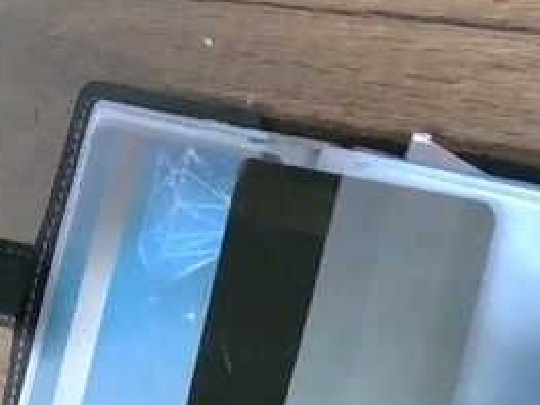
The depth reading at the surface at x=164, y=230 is 16.3 cm.
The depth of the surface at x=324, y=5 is 15.6 cm.
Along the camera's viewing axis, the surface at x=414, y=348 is 12.0 cm out.
